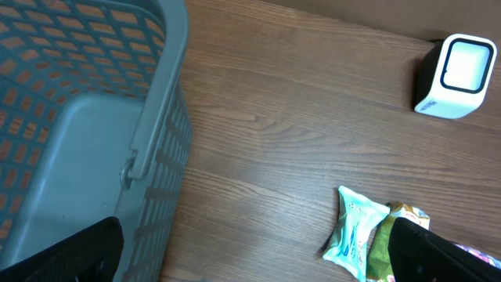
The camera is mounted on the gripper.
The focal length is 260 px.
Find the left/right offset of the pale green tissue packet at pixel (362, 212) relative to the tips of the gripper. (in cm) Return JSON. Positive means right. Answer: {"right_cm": 17.8}
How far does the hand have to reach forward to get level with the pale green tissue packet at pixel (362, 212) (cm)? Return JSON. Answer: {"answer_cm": 24.4}
